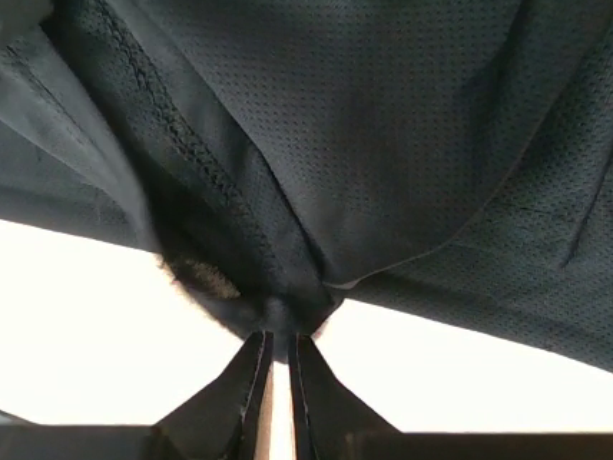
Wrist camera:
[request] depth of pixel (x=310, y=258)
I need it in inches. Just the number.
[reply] 5.8
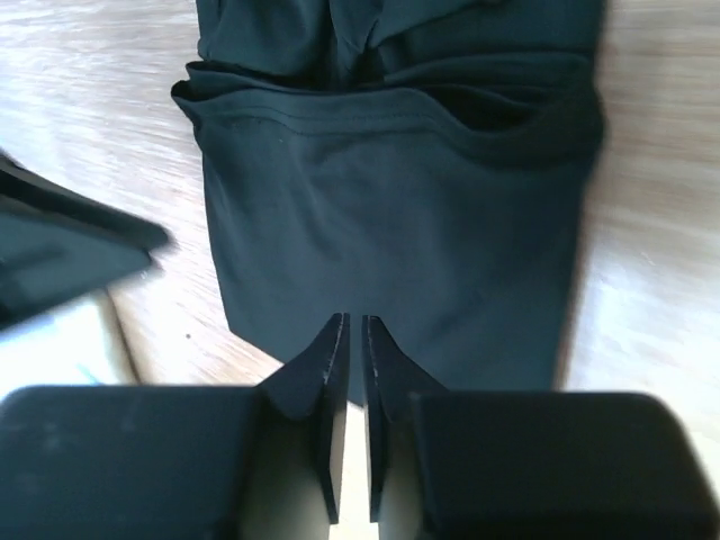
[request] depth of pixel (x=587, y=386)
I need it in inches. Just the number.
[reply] 7.1
